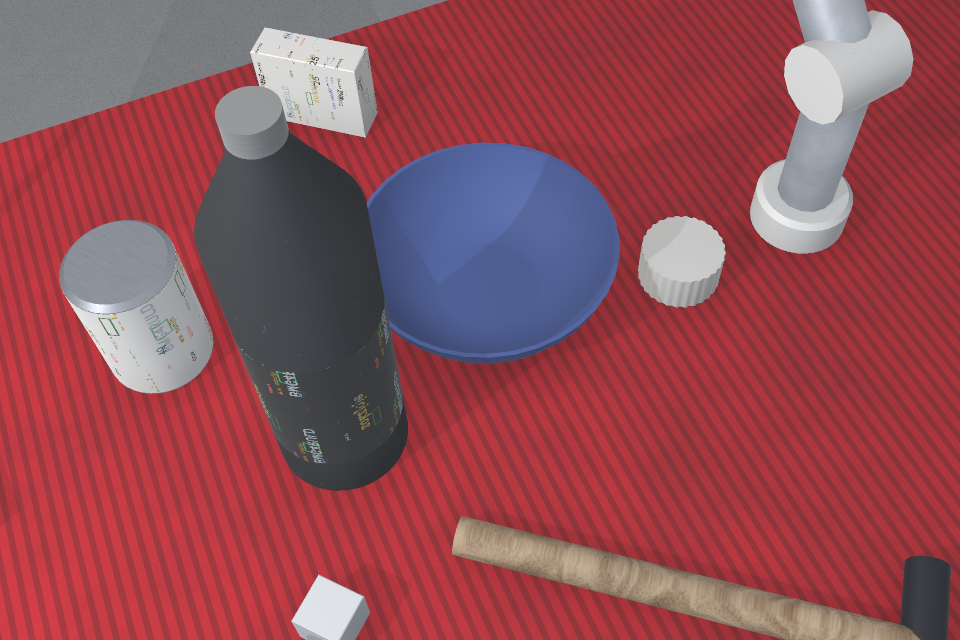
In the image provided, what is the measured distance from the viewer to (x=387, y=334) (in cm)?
62.8

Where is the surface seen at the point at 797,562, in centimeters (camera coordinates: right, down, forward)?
(20.0, 15.2, 68.2)

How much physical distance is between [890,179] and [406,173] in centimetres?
37.8

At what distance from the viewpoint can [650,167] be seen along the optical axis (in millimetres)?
862

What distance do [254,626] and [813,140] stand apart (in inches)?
19.02

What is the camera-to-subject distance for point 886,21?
0.682 m

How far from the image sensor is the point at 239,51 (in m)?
2.166

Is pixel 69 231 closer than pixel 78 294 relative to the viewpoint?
No

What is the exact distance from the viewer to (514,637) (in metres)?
0.662

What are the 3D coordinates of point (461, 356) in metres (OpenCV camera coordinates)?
(-0.012, 0.024, 0.707)

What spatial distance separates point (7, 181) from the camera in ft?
2.874

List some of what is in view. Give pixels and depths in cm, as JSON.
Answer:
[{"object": "bottle", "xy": [302, 295], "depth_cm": 53.0}, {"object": "block", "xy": [330, 612], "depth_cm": 64.1}]

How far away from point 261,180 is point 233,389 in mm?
299

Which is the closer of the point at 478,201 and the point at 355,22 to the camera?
the point at 478,201

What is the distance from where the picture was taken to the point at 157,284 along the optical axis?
2.234 feet

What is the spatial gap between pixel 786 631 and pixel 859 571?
0.073m

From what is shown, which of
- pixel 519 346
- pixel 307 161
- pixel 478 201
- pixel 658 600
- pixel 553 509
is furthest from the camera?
pixel 478 201

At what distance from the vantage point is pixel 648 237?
78.5 centimetres
